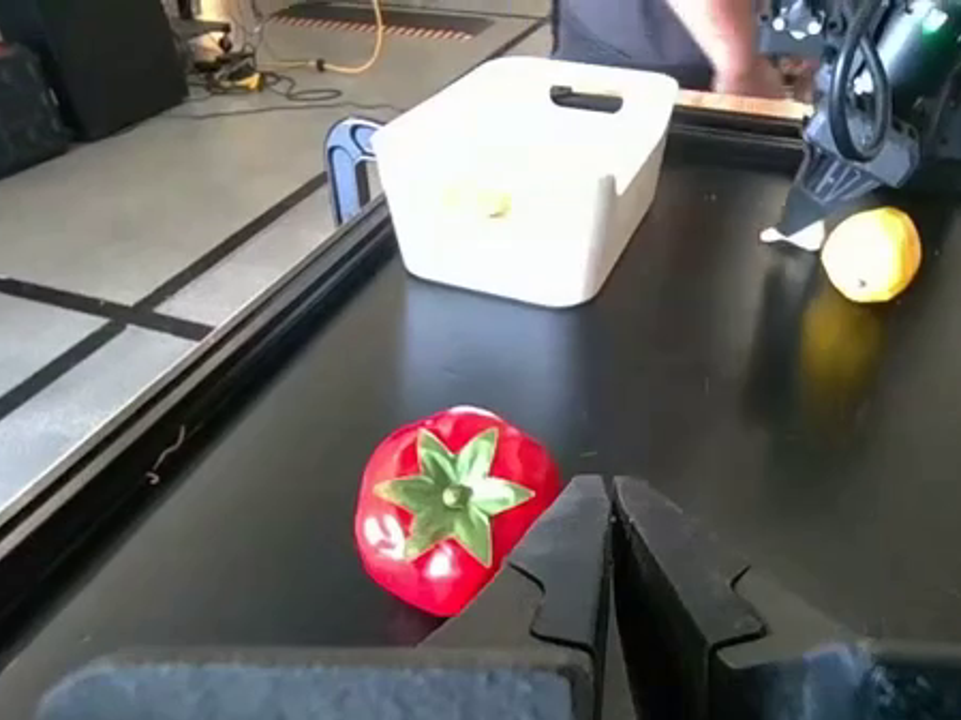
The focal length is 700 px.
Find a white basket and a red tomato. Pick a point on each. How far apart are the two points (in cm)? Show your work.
White basket: at (519, 174), depth ~ 35.4 cm
Red tomato: at (463, 474), depth ~ 22.1 cm
Gap across the image ~ 13.8 cm
Depth gap = 35.4 - 22.1 = 13.3 cm
Straight-line distance = sqrt(gap across the image**2 + depth gap**2) = sqrt(13.8**2 + 13.3**2) = 19.2 cm
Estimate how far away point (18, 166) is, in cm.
267.3
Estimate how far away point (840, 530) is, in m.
0.280
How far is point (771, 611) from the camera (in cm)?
6.5
